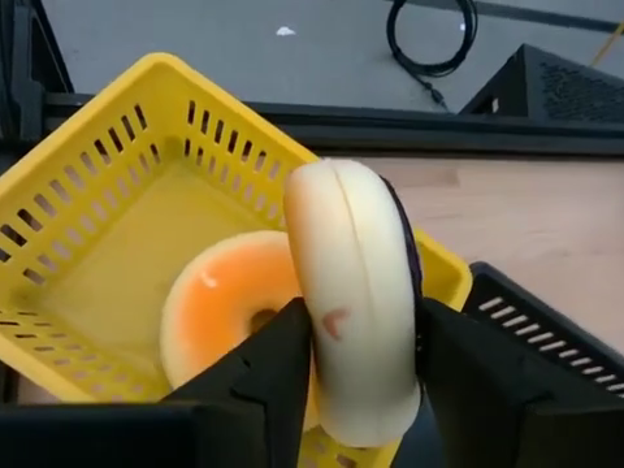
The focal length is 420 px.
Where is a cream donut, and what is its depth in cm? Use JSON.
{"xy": [351, 306], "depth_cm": 9.1}
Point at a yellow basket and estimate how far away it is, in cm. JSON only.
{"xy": [59, 260], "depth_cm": 17.2}
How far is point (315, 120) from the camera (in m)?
0.228
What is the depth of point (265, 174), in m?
0.183
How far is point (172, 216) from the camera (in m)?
0.199
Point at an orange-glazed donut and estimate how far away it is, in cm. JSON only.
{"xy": [222, 319], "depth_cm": 16.5}
